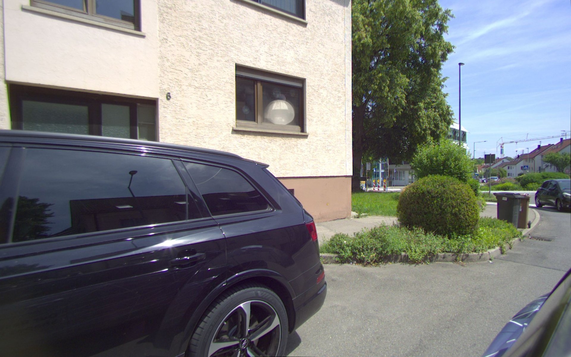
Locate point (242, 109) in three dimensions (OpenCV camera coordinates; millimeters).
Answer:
(-304, -494, 2292)

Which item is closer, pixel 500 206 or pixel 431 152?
pixel 500 206

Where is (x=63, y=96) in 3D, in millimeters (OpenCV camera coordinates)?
(-3566, -1239, 4823)

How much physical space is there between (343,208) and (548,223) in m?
6.66

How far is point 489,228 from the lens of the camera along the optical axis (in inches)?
237

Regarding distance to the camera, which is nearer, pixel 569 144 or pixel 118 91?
pixel 118 91

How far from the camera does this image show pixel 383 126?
17.5 meters

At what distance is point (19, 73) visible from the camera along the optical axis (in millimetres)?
4329

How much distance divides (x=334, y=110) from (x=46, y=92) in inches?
242

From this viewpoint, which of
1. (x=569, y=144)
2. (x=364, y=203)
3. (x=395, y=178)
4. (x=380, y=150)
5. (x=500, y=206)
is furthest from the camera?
(x=569, y=144)

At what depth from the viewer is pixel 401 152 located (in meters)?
20.1

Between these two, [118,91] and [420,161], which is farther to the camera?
[420,161]

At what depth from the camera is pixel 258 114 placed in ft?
22.3

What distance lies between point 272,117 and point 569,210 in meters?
14.9

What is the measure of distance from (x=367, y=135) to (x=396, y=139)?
179cm

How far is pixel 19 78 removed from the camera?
434cm

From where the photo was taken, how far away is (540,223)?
8.93 meters

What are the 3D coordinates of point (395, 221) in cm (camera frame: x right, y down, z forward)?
(247, 97, 639)

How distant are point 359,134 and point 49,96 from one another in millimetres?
16852

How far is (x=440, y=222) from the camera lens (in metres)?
5.67

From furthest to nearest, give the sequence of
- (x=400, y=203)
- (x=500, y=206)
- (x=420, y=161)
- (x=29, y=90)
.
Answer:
(x=420, y=161) > (x=500, y=206) > (x=400, y=203) > (x=29, y=90)

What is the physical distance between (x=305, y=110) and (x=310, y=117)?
0.20 meters

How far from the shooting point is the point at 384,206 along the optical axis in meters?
10.7
